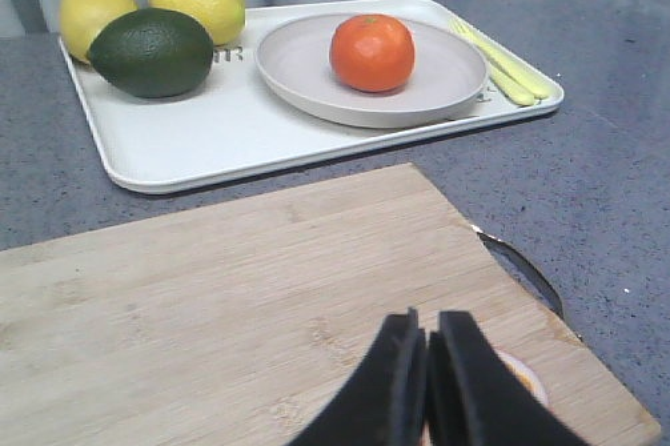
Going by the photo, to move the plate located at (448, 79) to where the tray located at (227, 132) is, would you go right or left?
Left.

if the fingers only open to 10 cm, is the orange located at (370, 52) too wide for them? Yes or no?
No.

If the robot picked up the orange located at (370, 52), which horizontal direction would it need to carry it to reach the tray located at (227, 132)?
Left.

